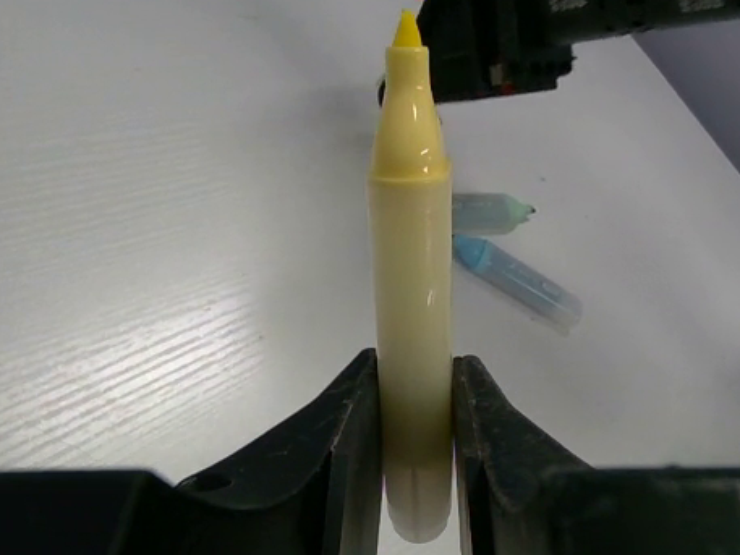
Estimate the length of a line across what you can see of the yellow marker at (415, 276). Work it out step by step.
Real size ≈ 1.3 cm
Endpoints: (374, 276), (449, 276)
Apparent size = 449 − 374 = 75 px
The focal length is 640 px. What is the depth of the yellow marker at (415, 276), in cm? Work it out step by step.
Distance from the camera = focal length × real size / apparent size = 640 × 1.3 / 75 = 11.1 cm
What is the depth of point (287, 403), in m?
0.290
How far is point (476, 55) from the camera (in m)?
0.317
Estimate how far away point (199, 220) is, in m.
0.312
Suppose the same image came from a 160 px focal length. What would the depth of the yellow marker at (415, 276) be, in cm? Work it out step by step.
Distance from the camera = focal length × real size / apparent size = 160 × 1.3 / 75 = 2.8 cm
